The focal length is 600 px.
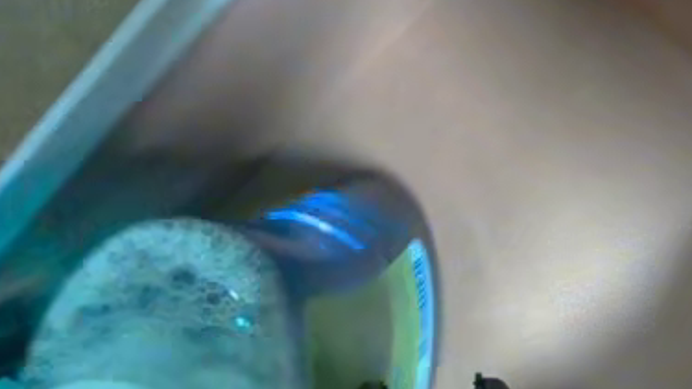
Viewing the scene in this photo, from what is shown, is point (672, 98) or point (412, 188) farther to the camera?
point (412, 188)

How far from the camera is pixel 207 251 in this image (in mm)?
107

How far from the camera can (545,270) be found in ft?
0.551

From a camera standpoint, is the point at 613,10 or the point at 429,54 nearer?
the point at 613,10

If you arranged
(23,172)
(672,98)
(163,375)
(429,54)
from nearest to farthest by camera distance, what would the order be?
1. (163,375)
2. (23,172)
3. (672,98)
4. (429,54)

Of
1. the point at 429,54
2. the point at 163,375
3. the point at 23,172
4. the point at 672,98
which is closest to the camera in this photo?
the point at 163,375

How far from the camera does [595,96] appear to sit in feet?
0.520

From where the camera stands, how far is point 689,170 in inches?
5.93

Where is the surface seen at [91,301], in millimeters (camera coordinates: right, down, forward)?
(-43, 18, 109)

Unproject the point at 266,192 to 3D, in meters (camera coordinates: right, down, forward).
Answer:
(-0.025, -0.001, 0.199)

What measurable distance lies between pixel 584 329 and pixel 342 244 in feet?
0.252

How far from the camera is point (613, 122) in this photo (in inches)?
6.19

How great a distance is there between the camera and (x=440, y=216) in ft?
0.585

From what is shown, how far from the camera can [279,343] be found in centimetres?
10.0

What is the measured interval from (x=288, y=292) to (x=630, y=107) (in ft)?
0.354

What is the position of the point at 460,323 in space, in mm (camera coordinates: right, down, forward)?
(35, 39, 179)

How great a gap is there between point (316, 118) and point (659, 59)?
102 mm

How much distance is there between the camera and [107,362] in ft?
0.324

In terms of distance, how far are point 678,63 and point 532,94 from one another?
1.57 inches

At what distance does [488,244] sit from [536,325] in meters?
0.028

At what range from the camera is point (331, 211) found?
0.166 metres

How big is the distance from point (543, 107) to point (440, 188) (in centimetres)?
3.8

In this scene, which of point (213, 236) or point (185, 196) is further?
point (185, 196)
